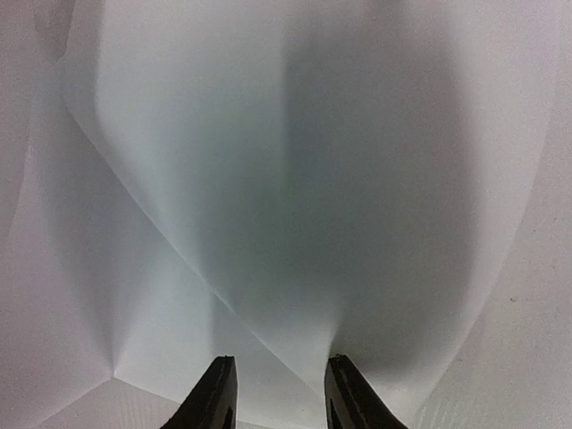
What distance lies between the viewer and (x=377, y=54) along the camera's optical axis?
107mm

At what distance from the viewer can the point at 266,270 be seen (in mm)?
119

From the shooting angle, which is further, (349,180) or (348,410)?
(349,180)

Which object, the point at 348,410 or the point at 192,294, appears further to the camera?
the point at 192,294

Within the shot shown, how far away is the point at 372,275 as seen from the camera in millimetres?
108

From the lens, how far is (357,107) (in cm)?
11.0

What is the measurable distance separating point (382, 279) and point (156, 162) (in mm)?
108

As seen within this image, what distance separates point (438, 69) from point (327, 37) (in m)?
0.05

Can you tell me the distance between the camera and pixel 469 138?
9.8cm

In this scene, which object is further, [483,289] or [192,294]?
[192,294]

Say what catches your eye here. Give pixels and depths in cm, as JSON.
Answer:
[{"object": "paper", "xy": [295, 179], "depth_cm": 11.6}]

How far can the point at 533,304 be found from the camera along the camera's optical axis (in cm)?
8.9

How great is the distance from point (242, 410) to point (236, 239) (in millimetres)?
80

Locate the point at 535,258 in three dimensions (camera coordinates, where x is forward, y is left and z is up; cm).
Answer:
(9.0, -9.9, -1.7)

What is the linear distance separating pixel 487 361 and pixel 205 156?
0.14 m

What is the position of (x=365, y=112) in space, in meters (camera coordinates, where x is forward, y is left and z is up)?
(0.109, -0.032, 0.039)

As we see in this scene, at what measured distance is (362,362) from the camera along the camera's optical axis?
108 millimetres

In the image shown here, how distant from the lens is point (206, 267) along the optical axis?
0.412ft
